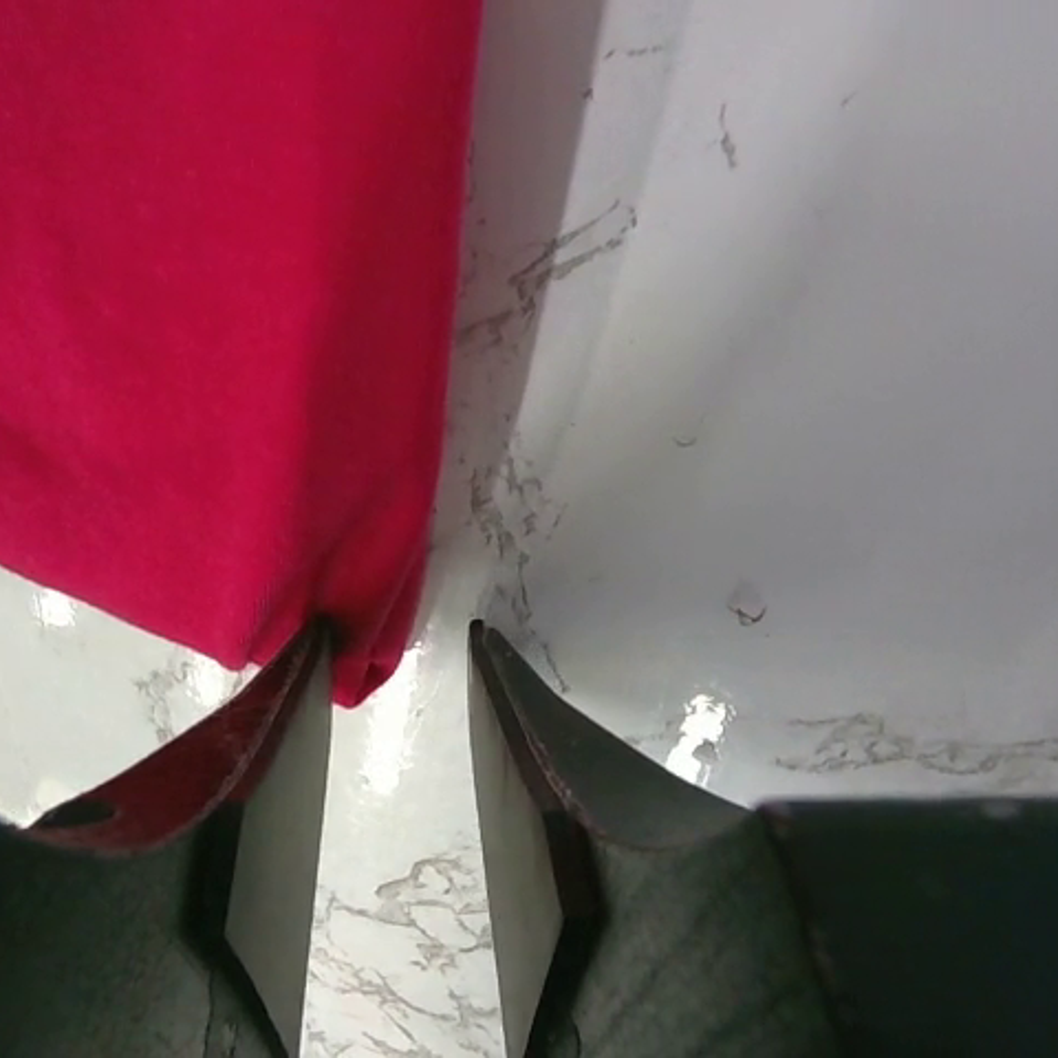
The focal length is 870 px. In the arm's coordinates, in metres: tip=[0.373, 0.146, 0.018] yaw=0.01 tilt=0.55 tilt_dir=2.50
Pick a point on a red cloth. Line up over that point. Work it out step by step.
Red cloth: pixel (82, 281)
Going straight down, the gripper lands at: (403, 642)
Gap right in the picture: about -0.050 m
Gap up in the picture: about 0.059 m
Picture right, in the arm's axes = (cos(yaw), sin(yaw)) = (cos(0.01), sin(0.01)) = (1.000, 0.010)
Picture up, in the arm's axes = (-sin(yaw), cos(yaw)) = (-0.010, 1.000)
Move = gap right * picture right + gap up * picture up = -0.050 * (1.000, 0.010) + 0.059 * (-0.010, 1.000) = (-0.051, 0.058) m
New position = tip + move = (0.373, 0.146) + (-0.051, 0.058) = (0.322, 0.204) m
Distance to move = sqrt((-0.051)^2 + 0.058^2) = 0.077 m
Already lined up (within 0.02 m)? 0.077 >= 0.02, so no
